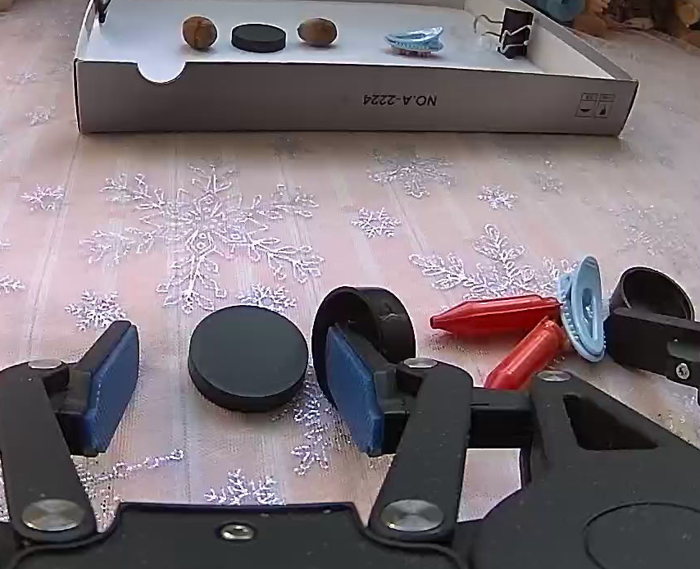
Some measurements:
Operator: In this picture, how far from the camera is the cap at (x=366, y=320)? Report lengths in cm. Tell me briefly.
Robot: About 14.4cm from the camera.
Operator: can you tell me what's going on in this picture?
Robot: a black gripper with blue pads is reaching over a pale pink cloth with silvery snowflakes, where black round caps, red tapered objects and a light blue clip lie in front of a shallow white box holding a few small items.
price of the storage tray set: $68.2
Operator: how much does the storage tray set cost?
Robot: $68.2
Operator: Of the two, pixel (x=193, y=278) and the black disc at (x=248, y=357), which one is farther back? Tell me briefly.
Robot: That would be pixel (x=193, y=278).
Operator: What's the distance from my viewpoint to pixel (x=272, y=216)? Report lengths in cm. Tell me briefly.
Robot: About 22.6cm from the camera.
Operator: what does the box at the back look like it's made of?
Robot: it looks like it's made of cardboard.
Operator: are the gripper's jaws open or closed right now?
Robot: the gripper is open, with a clear gap between its two jaws.
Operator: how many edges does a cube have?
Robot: a cube has 12 edges.
